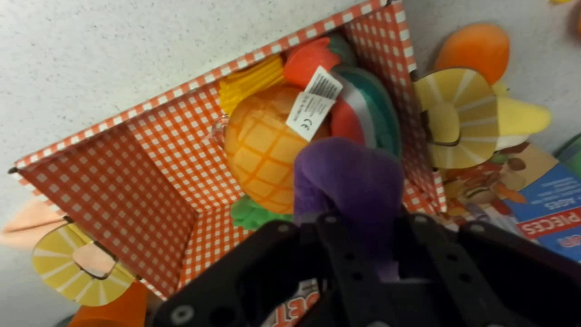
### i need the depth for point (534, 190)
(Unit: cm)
27.0 centimetres

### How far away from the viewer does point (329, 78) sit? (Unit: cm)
19.8 centimetres

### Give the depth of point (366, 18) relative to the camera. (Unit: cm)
21.7 centimetres

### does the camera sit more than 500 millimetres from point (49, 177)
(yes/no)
No

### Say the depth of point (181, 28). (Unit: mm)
272 millimetres

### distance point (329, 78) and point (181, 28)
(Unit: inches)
5.8 inches

